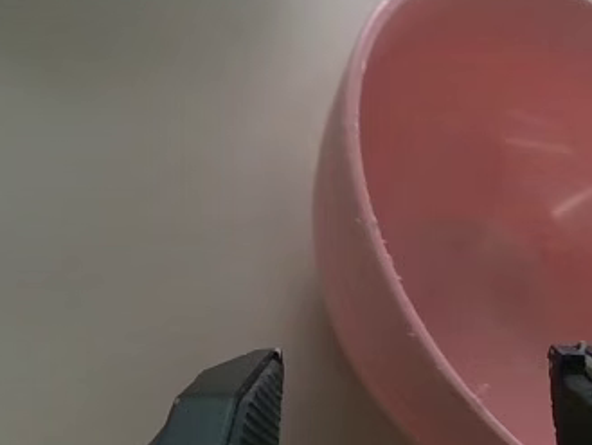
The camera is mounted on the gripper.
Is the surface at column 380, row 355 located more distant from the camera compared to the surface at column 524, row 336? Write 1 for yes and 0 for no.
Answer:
0
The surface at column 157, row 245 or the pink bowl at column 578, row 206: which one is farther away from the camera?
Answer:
The pink bowl at column 578, row 206, it's more distant.
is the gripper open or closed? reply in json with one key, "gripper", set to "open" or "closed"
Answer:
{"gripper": "open"}
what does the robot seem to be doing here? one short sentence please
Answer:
it seems to be lining up its gripper to grab the rim of a pink bowl.
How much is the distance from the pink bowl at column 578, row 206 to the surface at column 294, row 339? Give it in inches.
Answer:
Roughly 3.8 inches in a straight line.
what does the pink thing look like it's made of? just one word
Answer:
plastic
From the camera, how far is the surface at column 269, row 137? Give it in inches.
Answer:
I'd say 7.8 inches.
